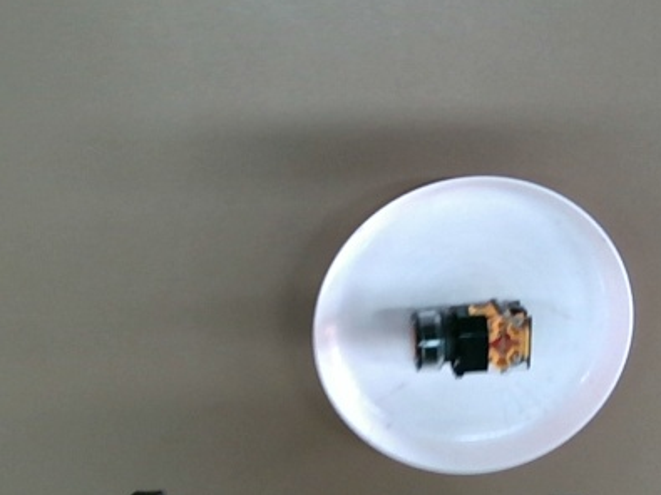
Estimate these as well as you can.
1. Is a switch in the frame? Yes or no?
yes
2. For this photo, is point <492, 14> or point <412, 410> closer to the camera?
point <492, 14>
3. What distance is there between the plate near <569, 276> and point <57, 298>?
about 298 millimeters
